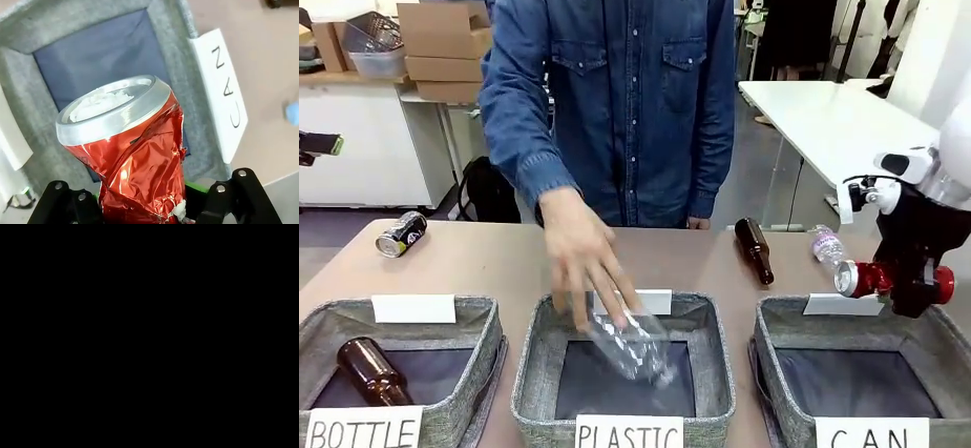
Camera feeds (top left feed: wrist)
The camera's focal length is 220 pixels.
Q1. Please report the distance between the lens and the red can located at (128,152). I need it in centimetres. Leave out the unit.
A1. 9.3

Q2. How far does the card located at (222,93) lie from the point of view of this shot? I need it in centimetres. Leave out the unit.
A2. 21.0

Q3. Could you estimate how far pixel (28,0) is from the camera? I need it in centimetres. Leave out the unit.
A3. 16.0

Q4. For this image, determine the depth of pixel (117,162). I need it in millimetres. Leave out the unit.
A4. 93

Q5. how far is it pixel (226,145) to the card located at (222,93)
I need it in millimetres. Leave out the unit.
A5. 51

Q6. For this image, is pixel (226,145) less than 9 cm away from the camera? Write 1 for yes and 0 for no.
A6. 0

